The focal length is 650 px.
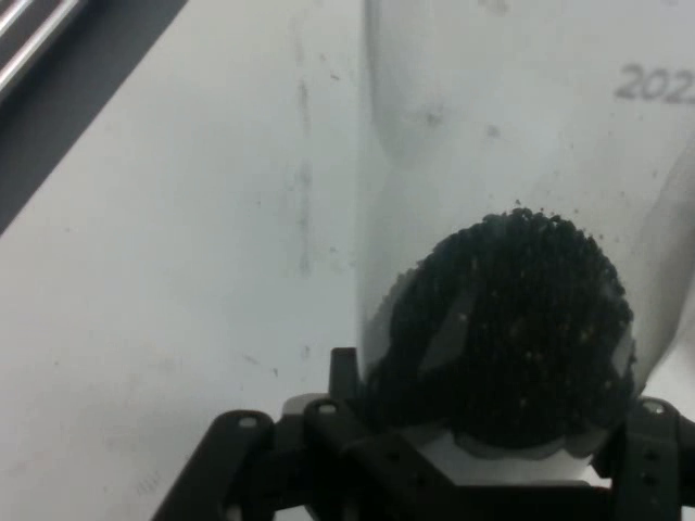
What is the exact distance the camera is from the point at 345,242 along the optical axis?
0.324m

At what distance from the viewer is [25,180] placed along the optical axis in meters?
0.337

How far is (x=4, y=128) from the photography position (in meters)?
0.350

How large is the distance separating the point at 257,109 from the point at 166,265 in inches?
3.96

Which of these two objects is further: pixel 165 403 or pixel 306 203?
pixel 306 203

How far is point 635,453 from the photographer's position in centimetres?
11.5

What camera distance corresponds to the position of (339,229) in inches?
12.85

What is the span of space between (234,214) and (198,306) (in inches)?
2.02

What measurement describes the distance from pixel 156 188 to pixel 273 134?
6.7 cm

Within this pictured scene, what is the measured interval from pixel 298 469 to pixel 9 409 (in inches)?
8.35

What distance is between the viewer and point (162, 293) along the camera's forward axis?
1.025 ft

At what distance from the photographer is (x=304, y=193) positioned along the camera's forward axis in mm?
335

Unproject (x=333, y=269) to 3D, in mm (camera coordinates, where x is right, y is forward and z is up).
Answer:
(-7, 317, -5)

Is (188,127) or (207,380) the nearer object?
(207,380)

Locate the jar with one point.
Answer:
(521, 195)

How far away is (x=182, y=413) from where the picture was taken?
289 millimetres

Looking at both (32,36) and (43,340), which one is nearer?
(43,340)

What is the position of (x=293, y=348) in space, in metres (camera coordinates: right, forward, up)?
(-0.025, 0.301, -0.041)
